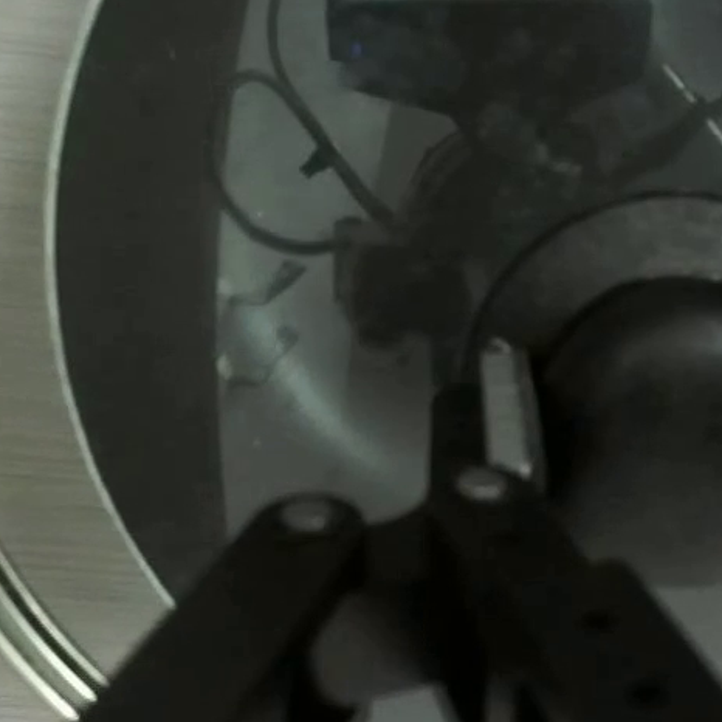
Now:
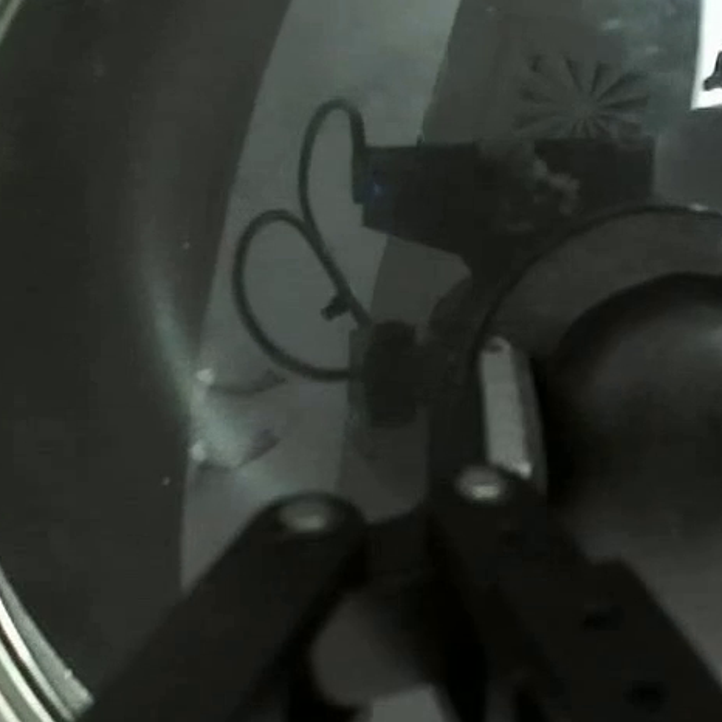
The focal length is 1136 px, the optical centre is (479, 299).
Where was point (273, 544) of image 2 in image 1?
on the gripper
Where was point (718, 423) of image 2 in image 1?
moved
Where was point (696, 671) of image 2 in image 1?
on the gripper
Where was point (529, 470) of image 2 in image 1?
on the gripper
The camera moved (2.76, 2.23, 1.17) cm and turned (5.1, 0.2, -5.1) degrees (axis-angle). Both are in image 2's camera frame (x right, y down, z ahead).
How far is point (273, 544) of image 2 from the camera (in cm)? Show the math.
In image 1: it moves with the camera, so can't triangulate
Depth by eye ≈ 11.3 cm
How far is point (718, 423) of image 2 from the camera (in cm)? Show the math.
In image 1: it moved, so can't triangulate
Depth by eye ≈ 16.1 cm
